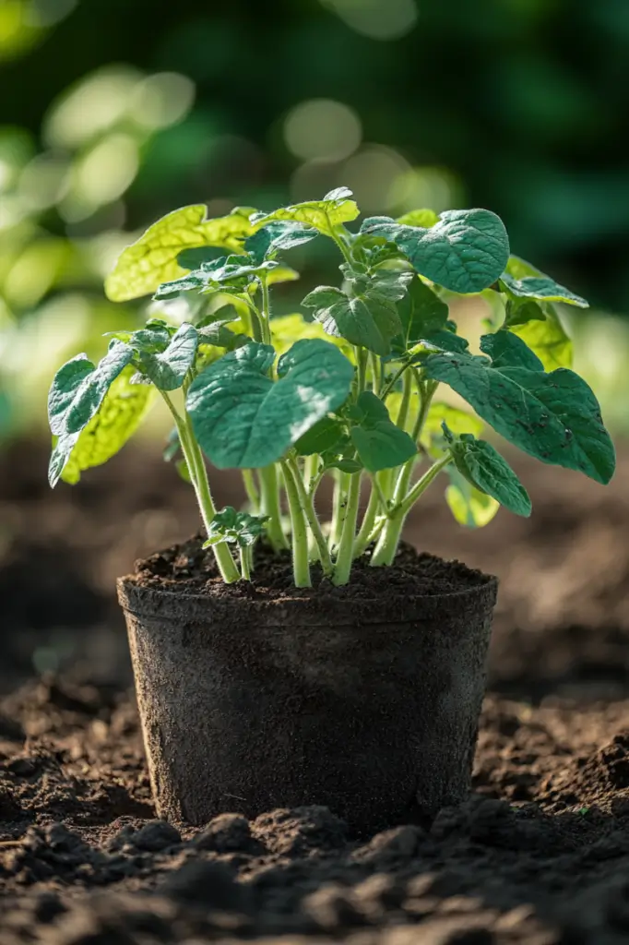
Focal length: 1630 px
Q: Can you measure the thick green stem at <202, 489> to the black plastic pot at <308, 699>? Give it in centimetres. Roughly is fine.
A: approx. 10 centimeters
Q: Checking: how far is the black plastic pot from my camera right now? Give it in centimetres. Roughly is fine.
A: approx. 63 centimeters
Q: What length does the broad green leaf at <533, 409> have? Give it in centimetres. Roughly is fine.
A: approx. 8 centimeters
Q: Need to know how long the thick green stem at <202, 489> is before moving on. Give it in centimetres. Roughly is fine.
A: approx. 8 centimeters
